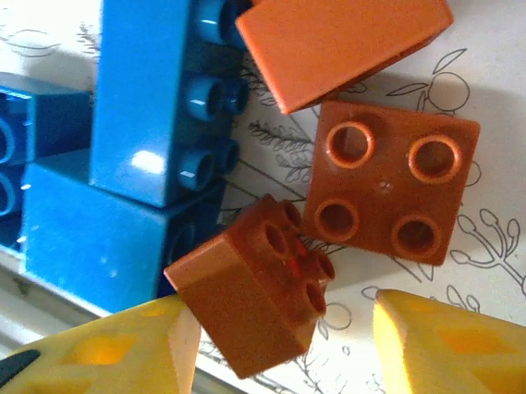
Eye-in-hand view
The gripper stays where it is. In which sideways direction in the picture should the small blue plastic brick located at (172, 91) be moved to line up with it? right
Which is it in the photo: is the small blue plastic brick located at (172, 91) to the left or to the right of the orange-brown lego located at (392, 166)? left
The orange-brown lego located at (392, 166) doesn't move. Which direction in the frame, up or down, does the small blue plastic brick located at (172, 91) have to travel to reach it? down
